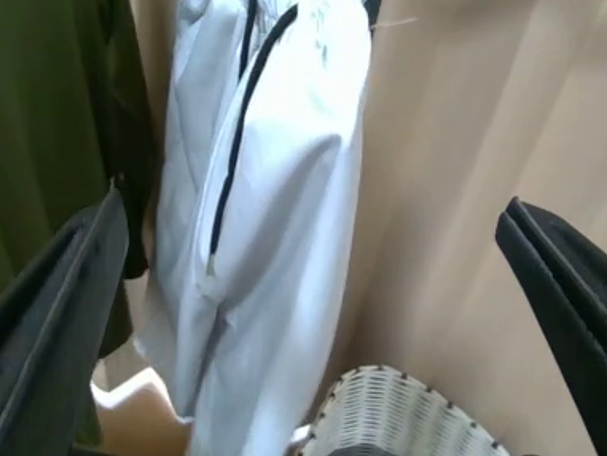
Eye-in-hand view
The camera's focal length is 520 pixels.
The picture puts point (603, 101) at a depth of sixty-seven centimetres.
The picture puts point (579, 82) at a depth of sixty-six centimetres.
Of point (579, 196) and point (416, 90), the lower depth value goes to point (416, 90).
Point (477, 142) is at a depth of seventy-one centimetres.
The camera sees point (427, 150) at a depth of seventy-two centimetres.
